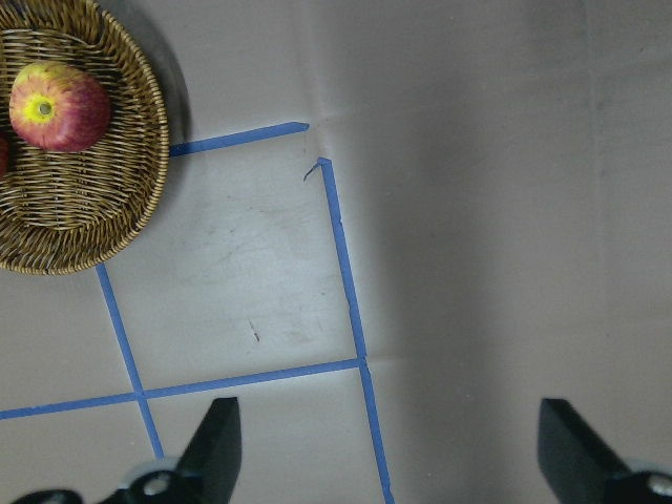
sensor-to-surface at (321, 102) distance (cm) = 42.9
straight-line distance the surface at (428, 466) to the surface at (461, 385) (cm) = 10.2
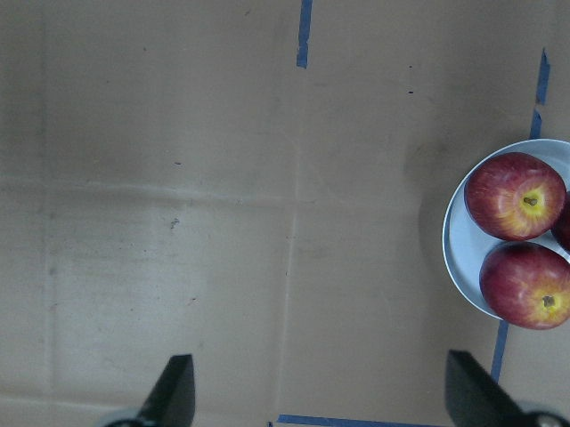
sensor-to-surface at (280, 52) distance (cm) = 39.6
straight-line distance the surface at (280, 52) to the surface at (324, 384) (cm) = 34.6
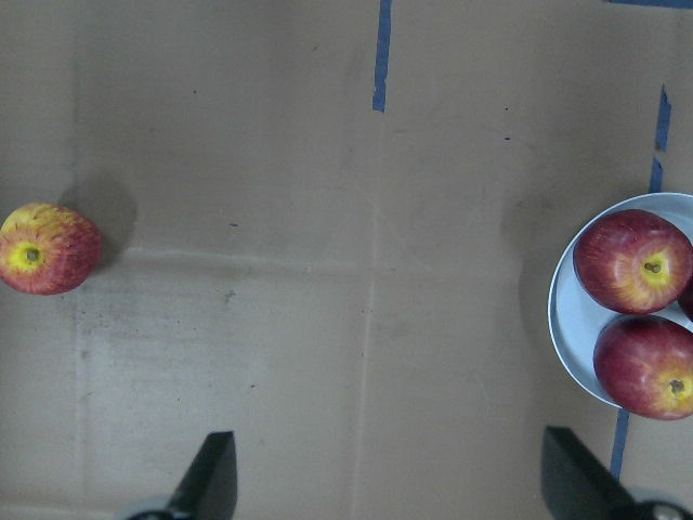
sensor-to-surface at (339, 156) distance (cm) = 41.7
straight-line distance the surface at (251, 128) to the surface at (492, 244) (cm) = 22.3
